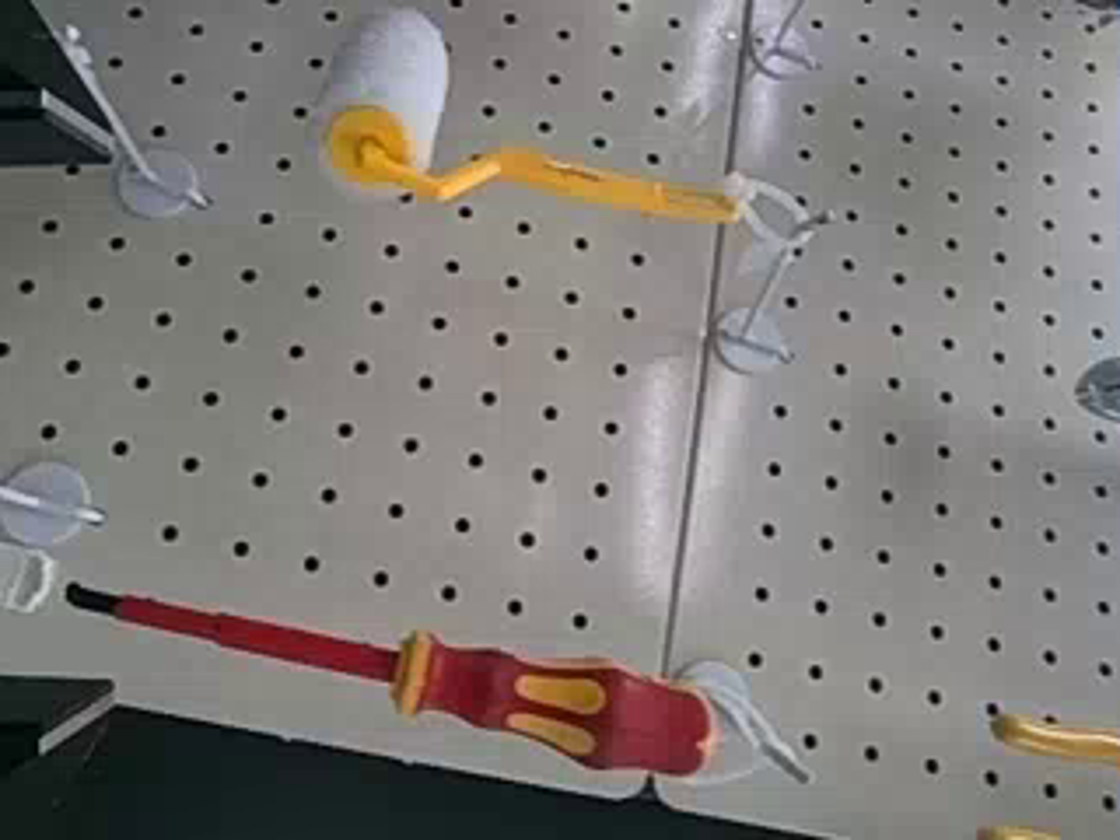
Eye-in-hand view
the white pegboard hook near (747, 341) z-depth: 36.8 centimetres
